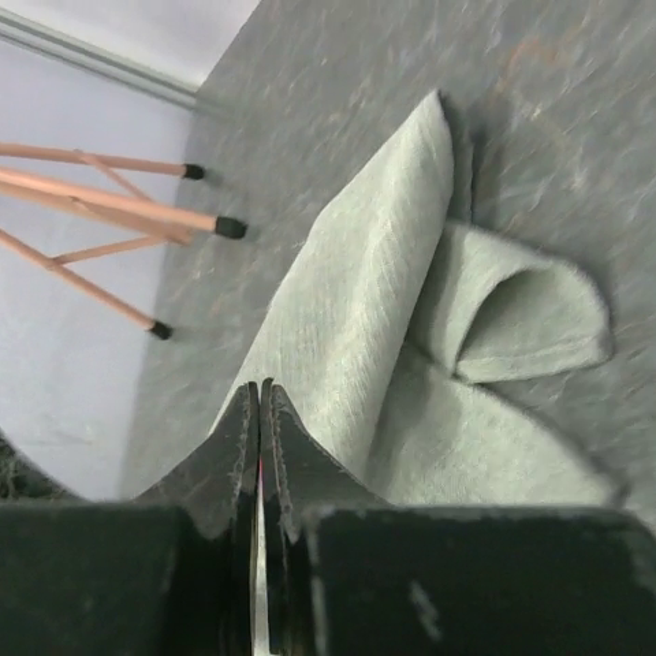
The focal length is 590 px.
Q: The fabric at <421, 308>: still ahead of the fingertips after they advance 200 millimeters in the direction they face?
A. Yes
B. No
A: B
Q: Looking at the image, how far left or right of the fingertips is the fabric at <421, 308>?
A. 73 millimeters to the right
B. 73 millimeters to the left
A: A
